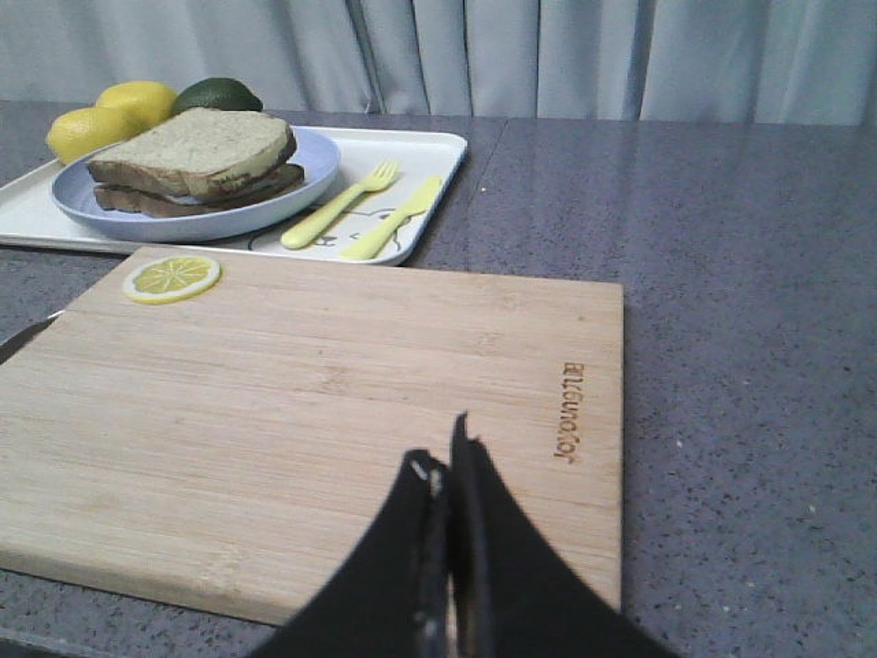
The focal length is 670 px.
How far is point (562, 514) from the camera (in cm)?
26.5
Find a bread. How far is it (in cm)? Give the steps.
Position in the image: (206, 154)
Opposite edges: (135, 188), (281, 119)
Size in pixels = sqrt((281 - 135)^2 + (188 - 119)^2) = 161 px
Physical size ≈ 12.0 cm
Depth = focal length * physical size / size in pixels = 670 * 12.0 / 161 = 49.9 cm
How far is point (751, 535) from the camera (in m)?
0.274
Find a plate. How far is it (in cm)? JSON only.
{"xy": [318, 154], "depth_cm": 62.2}
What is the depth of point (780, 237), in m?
0.484
